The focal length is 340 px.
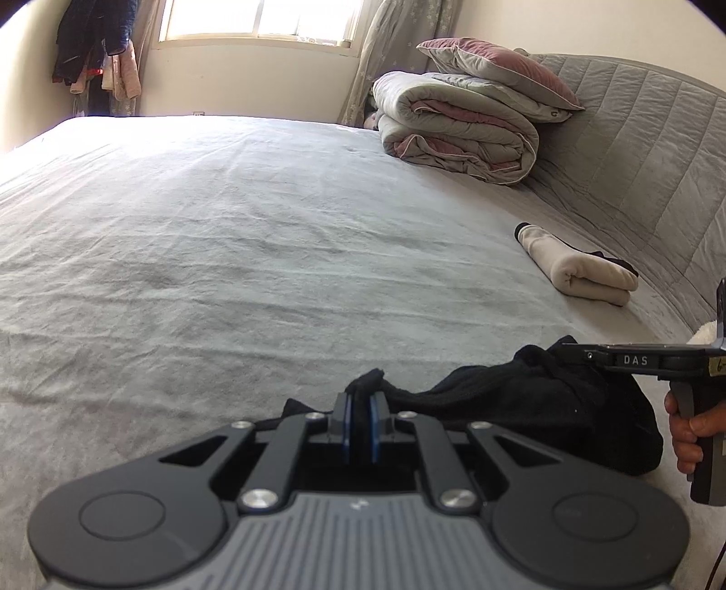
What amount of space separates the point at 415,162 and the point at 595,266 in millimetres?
652

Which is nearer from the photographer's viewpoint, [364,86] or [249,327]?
[249,327]

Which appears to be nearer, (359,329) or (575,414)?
(575,414)

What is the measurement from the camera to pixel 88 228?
1.074 ft

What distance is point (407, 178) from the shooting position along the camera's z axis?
0.730 metres

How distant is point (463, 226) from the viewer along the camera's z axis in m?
0.555

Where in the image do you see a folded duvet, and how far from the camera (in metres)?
(458, 132), 0.872 metres

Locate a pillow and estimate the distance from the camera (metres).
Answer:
(499, 68), 0.725 metres

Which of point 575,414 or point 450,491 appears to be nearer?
point 450,491

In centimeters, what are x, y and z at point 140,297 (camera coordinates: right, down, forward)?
(-19.7, -2.0, 26.2)

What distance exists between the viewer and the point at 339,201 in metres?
0.522

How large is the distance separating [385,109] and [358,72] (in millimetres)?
1220

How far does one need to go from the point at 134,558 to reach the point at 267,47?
2.578 meters

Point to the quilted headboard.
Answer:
(658, 159)

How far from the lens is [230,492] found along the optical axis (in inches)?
2.70

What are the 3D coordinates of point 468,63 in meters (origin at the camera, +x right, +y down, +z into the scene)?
(0.368, -0.853, 0.849)

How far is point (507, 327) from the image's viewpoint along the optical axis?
13.61 inches

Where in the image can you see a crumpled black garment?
(522, 400)

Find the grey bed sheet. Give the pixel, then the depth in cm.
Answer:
(272, 254), 36.0 cm

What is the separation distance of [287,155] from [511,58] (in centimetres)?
73.9

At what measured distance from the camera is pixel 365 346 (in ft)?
0.908

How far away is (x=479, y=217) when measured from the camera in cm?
61.8
